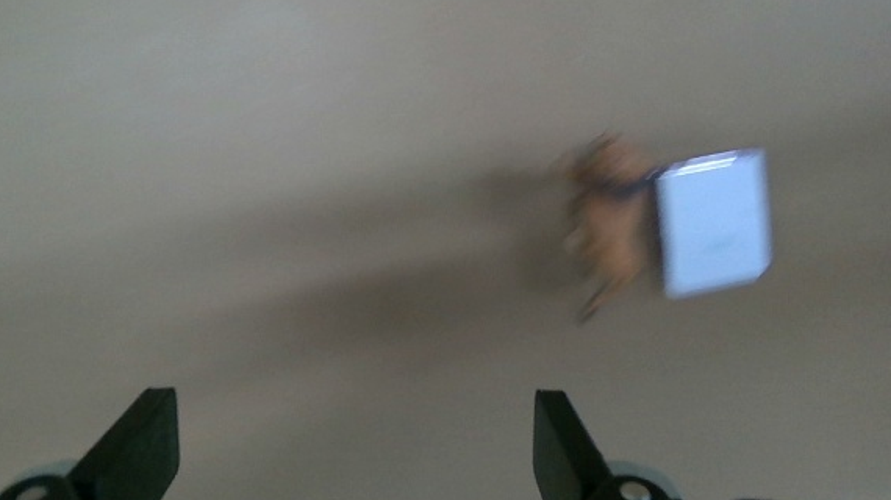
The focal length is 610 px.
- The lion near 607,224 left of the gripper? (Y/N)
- N.
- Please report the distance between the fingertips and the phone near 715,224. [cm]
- 33.3 centimetres.
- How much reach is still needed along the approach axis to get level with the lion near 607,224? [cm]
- 21.5 centimetres.
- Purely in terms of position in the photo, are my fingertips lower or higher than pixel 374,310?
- Lower.
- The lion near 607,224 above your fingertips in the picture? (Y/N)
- Y.
